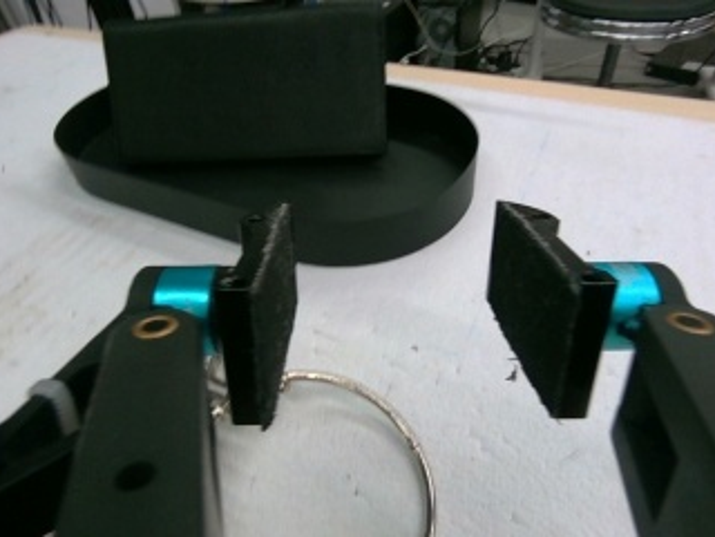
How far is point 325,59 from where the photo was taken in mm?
301

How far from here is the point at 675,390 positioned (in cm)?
6.4

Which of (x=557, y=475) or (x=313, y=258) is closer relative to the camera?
(x=557, y=475)

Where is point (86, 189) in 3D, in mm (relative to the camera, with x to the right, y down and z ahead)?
(-177, -52, 315)

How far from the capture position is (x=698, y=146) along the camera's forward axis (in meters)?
0.308

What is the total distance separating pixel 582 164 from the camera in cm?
30.2

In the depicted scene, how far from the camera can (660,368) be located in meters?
0.069

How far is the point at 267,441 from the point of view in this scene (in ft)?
0.606

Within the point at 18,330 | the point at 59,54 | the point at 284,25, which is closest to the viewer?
the point at 18,330

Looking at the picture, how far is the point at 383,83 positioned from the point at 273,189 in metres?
0.095

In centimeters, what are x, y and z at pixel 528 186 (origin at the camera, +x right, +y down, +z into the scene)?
(10.2, -4.9, 28.9)

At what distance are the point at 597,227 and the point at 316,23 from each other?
0.204 m

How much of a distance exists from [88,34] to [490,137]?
532 millimetres

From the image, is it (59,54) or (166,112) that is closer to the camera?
(166,112)

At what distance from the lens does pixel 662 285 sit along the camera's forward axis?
0.279 ft

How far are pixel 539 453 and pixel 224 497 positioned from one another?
0.371 feet

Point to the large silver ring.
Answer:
(389, 430)

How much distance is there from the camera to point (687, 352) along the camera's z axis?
6.7 centimetres
